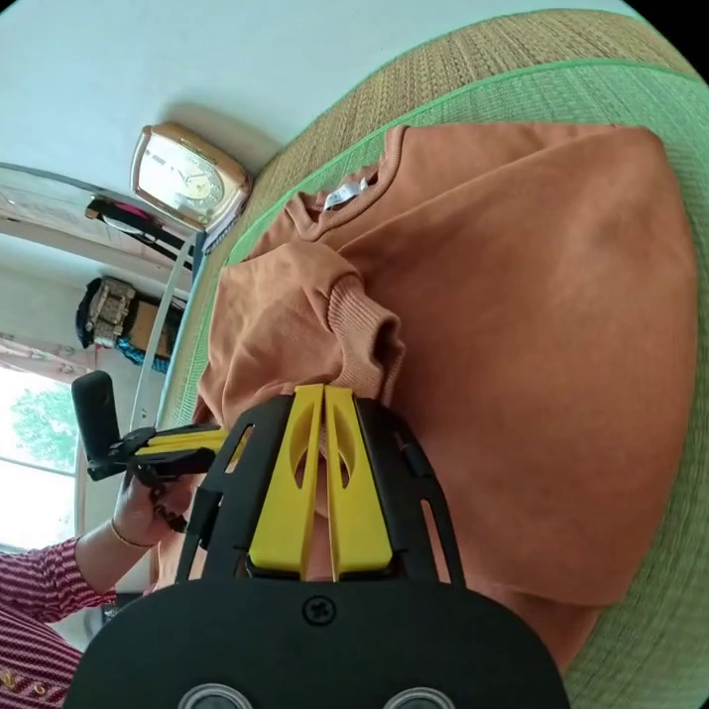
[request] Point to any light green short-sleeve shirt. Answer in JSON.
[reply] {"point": null}
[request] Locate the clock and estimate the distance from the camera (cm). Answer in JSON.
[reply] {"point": [188, 176], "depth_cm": 63.7}
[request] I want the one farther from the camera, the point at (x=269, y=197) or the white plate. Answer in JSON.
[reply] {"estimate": null}
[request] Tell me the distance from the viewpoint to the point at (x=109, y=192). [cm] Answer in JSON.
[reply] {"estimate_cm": 70.8}
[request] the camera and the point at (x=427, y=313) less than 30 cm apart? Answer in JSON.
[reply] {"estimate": true}
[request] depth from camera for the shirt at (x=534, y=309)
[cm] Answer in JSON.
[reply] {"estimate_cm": 11.7}
